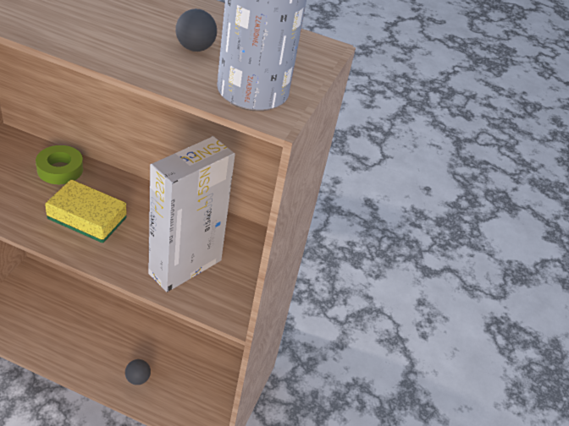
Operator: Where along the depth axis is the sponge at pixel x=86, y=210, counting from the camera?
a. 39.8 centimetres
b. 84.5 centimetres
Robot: b
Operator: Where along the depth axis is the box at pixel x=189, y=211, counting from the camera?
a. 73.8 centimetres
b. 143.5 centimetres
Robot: a
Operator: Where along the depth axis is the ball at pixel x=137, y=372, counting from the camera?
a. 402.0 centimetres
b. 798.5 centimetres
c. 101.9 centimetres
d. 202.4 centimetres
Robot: c
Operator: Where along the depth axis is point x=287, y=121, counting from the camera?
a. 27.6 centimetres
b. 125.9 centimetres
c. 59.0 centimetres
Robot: c
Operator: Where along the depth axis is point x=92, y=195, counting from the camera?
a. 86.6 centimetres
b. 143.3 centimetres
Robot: a
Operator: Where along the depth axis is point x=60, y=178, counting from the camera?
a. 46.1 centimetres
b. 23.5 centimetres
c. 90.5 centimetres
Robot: c
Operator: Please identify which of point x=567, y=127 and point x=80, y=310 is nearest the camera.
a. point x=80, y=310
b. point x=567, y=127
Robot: a
